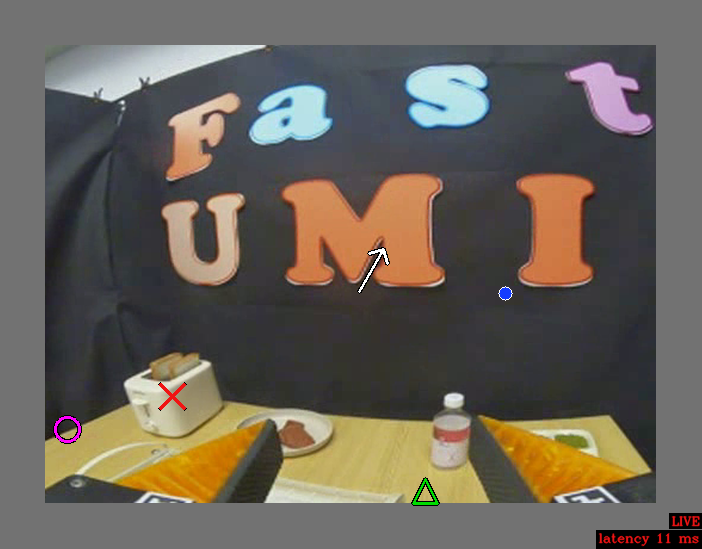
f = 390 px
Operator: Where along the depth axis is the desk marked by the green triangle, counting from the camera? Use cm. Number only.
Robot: 53.7
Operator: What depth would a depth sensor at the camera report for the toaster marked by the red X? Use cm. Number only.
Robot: 68.5
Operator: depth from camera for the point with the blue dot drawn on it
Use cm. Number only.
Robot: 78.4
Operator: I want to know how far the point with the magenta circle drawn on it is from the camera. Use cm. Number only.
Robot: 90.7
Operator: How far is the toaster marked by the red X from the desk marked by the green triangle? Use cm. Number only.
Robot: 51.7
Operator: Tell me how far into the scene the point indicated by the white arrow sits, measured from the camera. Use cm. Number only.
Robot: 85.7
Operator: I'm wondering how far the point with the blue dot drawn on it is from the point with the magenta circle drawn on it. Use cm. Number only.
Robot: 134.6
